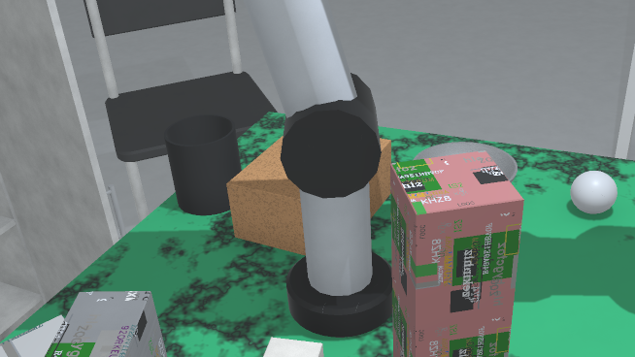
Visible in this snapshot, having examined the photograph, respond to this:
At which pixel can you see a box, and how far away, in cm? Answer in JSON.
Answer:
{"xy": [452, 280], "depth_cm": 49.3}

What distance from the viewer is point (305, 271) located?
683mm

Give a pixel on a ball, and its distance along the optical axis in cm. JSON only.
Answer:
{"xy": [593, 192], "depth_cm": 76.7}

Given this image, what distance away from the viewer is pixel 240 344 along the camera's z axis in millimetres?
649

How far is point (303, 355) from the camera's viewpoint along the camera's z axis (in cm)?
59.5

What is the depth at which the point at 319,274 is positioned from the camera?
0.641 m

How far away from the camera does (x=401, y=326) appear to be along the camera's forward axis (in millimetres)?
564

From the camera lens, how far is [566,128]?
267.5 cm

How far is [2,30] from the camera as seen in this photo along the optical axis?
46.91 inches

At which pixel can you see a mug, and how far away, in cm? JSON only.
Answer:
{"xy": [203, 162], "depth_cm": 81.3}

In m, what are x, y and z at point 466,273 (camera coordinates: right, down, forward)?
(0.105, 0.067, 0.492)

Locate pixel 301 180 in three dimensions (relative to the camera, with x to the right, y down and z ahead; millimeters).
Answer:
(-13, 2, 570)

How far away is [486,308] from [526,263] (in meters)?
0.234

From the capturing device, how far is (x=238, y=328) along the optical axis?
66.9cm
